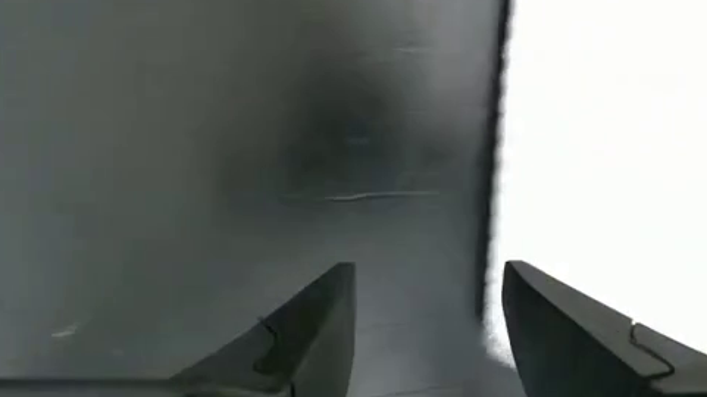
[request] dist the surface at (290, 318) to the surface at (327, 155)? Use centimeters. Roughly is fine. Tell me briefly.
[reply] The Euclidean distance from the surface at (290, 318) to the surface at (327, 155) measures 8cm.
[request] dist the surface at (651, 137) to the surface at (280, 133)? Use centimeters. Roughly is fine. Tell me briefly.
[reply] The Euclidean distance from the surface at (651, 137) to the surface at (280, 133) measures 11cm.
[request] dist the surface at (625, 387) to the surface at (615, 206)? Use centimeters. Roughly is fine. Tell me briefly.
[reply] The Euclidean distance from the surface at (625, 387) to the surface at (615, 206) measures 10cm.
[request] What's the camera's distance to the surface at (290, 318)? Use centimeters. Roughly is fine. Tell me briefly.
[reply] The depth of the surface at (290, 318) is 7cm.
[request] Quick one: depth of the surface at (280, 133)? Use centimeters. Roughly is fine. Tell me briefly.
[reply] The distance between the lens and the surface at (280, 133) is 14cm.
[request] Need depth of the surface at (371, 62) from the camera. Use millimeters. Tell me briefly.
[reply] The surface at (371, 62) lies at roughly 139mm from the camera.
